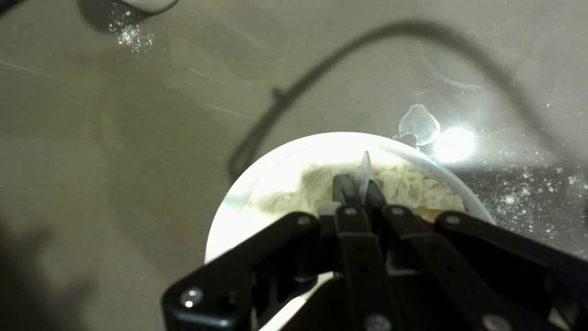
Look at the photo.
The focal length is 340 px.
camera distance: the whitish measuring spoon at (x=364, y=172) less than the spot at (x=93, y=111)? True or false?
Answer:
true
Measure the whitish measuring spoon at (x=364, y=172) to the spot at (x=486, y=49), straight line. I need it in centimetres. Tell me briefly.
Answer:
~11.8 centimetres
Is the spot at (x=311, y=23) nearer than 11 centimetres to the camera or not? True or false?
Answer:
false
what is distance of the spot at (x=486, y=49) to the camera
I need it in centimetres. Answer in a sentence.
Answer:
I'd estimate 21.2 centimetres.
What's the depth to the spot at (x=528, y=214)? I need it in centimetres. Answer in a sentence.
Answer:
That's 20.3 centimetres.
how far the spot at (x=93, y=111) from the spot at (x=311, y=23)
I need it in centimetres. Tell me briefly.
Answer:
Around 23.0 centimetres, point to point.
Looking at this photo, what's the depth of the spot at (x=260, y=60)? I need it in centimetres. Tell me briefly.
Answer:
Close to 26.7 centimetres.
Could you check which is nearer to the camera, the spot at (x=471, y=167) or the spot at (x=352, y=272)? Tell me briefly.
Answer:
Going with the spot at (x=352, y=272).
